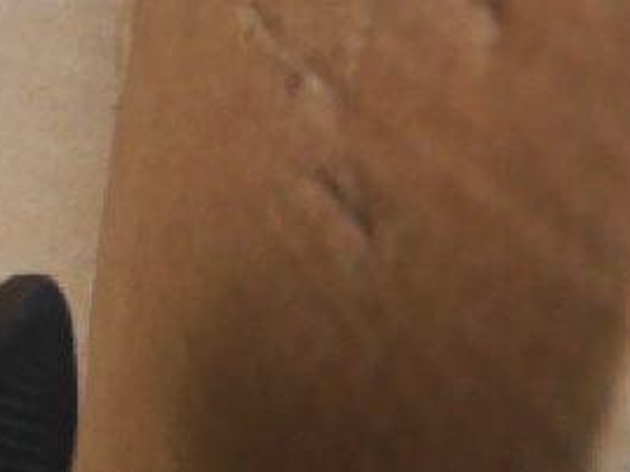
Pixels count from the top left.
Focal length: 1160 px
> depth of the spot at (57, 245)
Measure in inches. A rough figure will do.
7 in
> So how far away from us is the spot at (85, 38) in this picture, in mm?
177 mm
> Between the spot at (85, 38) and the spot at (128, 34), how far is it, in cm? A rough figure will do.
1 cm
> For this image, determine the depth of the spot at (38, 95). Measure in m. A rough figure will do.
0.18 m
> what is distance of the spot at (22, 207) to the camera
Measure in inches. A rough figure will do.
7 in
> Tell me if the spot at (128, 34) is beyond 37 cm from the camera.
no
